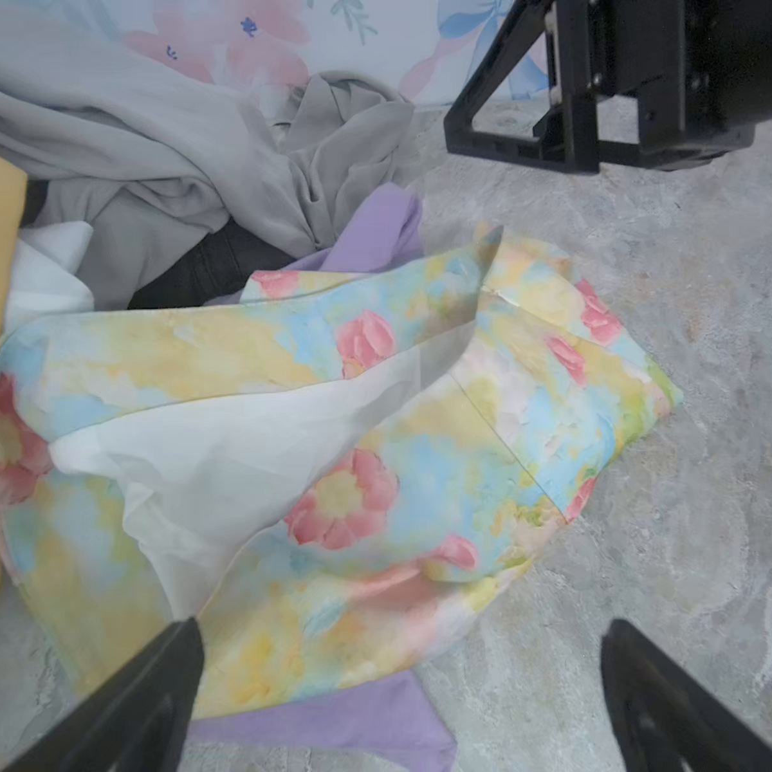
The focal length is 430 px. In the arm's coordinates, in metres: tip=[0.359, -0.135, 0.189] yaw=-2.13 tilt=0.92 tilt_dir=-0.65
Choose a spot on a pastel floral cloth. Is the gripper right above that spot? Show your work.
Pastel floral cloth: pixel (393, 428)
Going straight down, the gripper lands at: (365, 633)
Offset right in the image ~ 0.008 m
Offset up in the image ~ 0.078 m
Image right, in the arm's axes = (cos(yaw), sin(yaw)) = (cos(-2.13), sin(-2.13)) = (-0.531, -0.848)
Image up, in the arm's axes = (-sin(yaw), cos(yaw)) = (0.848, -0.531)
Move = offset right * image right + offset up * image up = 0.008 * (-0.531, -0.848) + 0.078 * (0.848, -0.531) = (0.062, -0.048) m
Target = tip + move = (0.359, -0.135) + (0.062, -0.048) = (0.421, -0.183) m
Distance to move = sqrt(0.062**2 + (-0.048)**2) = 0.078 m
Lined up (within 0.02 m)? 0.078 >= 0.02, so no
